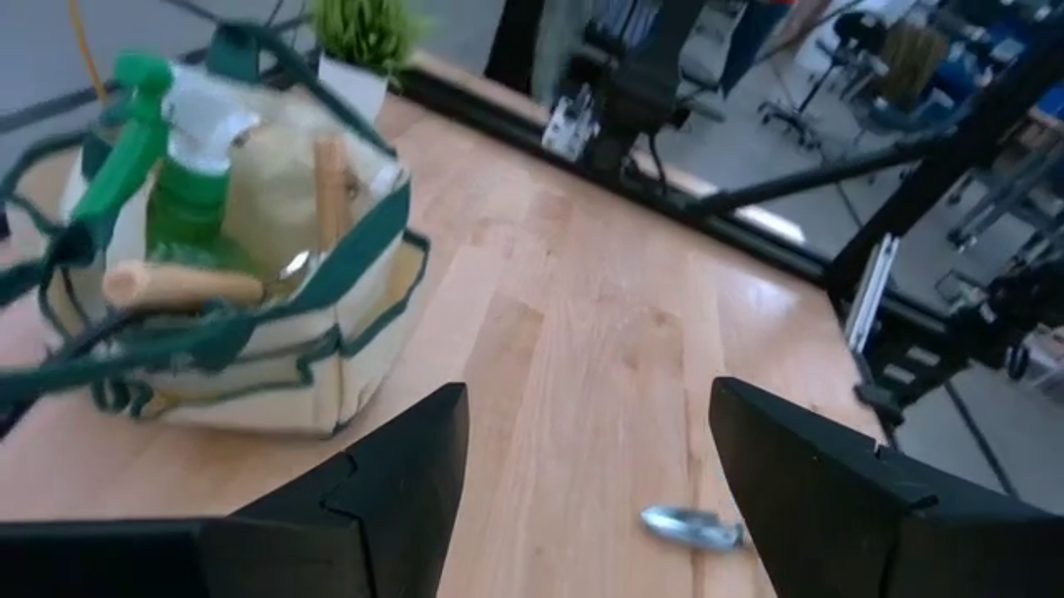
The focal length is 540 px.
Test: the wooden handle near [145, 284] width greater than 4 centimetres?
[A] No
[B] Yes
A
